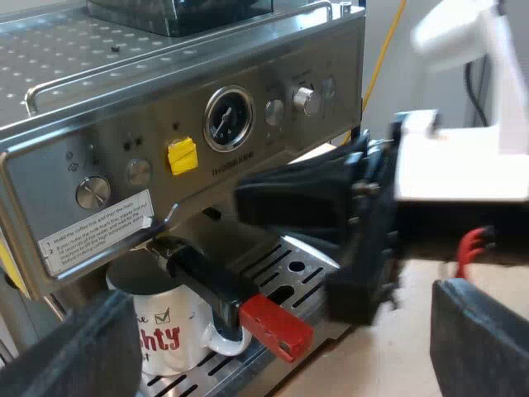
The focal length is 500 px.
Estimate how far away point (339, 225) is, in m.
0.249
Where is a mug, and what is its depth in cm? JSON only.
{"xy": [178, 334], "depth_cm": 41.8}
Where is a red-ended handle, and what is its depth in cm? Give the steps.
Position in the image: (278, 330)
Opposite edges: (241, 306), (307, 350)
Size in the image = √((307 - 241)² + (350 - 306)²) = 79 px
Actual size ≈ 4.8 cm
Depth = focal length · actual size / size in the image = 500 · 4.8 / 79 = 30.4 cm
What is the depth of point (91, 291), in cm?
43.9
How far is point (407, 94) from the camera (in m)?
1.369
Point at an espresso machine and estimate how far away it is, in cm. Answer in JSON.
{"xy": [138, 113], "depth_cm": 29.0}
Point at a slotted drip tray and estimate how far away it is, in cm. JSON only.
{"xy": [289, 275], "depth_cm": 54.5}
